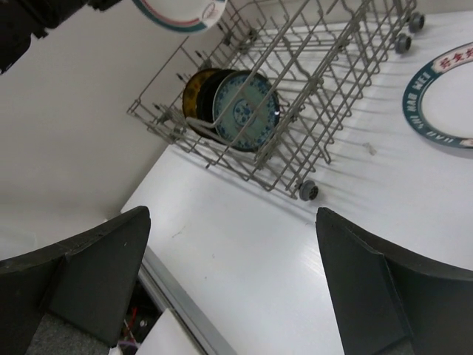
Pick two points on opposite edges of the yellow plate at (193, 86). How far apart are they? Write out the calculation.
Physical span ~ 10.4 cm
Edges: (184, 115), (207, 68)
Span in the image = sqrt((207 - 184)**2 + (115 - 68)**2) = 52 px
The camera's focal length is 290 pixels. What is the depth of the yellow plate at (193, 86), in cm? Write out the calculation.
Distance = focal length * physical span / span in the image = 290 * 10.4 / 52 = 58.0 cm
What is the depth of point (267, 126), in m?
0.574
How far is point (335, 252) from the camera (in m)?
0.117
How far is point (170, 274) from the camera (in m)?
0.586
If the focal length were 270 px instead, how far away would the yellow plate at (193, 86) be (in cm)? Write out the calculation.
Distance = focal length * physical span / span in the image = 270 * 10.4 / 52 = 54.0 cm
